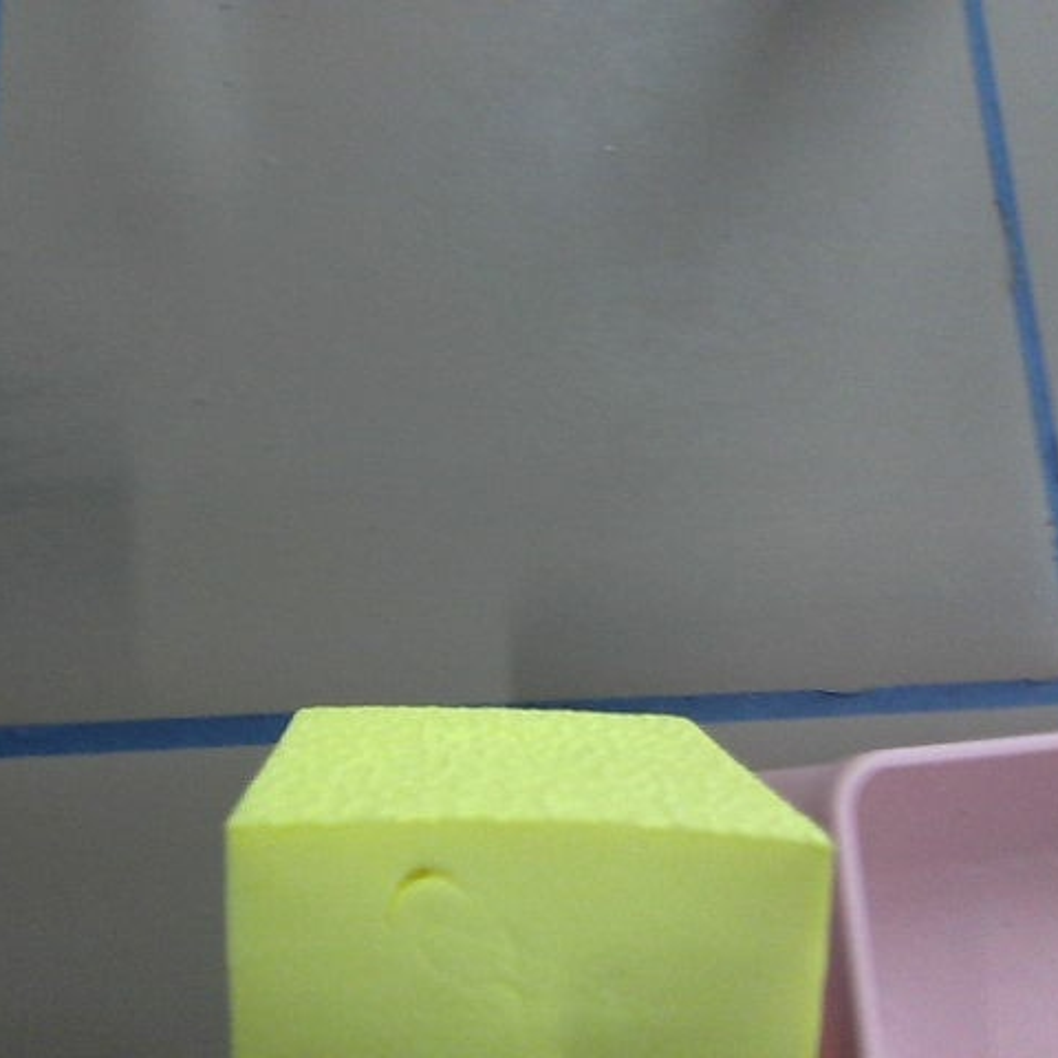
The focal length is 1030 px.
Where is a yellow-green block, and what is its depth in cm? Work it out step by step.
Position in the image: (463, 882)
Edges: (228, 882), (829, 882)
Size in pixels = 829 − 228 = 601 px
True size ≈ 7.5 cm
Depth = focal length × true size ÷ size in pixels = 1030 × 7.5 ÷ 601 = 12.9 cm
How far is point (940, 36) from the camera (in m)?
0.426
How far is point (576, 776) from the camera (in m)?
0.140
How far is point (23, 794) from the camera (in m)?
0.308
